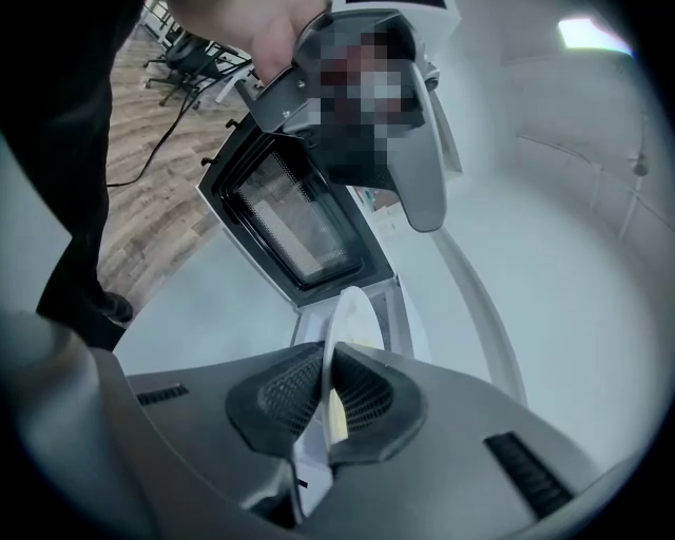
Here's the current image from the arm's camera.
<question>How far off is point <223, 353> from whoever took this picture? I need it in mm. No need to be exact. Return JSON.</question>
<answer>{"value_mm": 209}</answer>
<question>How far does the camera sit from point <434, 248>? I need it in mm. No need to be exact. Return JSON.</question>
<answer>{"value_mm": 1635}</answer>
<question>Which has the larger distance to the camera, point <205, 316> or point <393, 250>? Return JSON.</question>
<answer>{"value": "point <393, 250>"}</answer>
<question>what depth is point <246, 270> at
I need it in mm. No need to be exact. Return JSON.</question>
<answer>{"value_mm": 307}</answer>
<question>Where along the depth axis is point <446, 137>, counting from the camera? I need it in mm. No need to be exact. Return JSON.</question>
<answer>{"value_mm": 1522}</answer>
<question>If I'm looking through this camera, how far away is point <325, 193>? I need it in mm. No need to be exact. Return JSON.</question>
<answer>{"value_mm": 221}</answer>
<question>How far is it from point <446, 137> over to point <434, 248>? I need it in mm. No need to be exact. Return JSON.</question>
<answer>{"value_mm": 1571}</answer>
